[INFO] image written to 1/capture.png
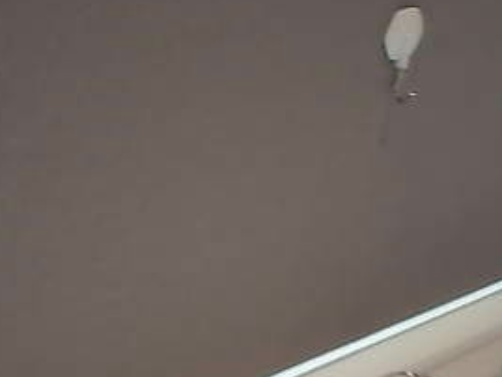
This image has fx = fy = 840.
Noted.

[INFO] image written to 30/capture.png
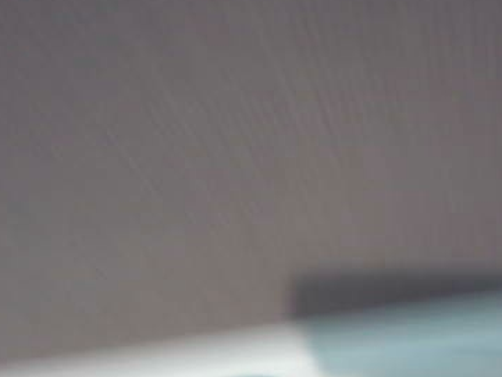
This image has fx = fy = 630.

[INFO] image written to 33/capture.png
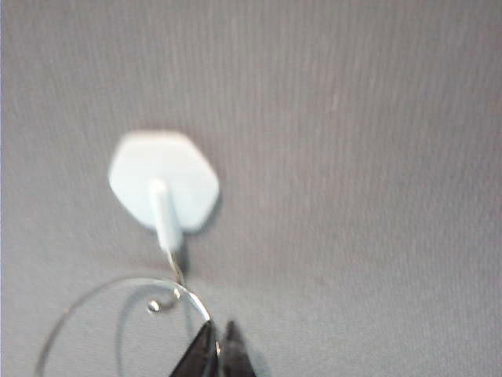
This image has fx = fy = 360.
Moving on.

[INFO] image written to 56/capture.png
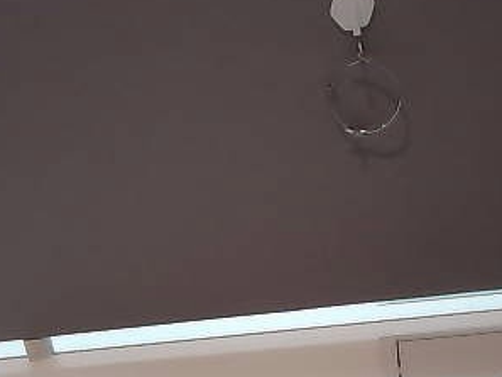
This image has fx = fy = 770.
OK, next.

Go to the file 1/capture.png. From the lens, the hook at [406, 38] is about 50.4 centimetres away.
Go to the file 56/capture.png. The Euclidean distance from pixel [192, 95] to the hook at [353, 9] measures 13.5 centimetres.
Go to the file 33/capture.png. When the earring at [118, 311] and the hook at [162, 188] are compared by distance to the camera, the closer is the hook.
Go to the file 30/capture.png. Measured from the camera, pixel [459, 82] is 10.1 centimetres away.
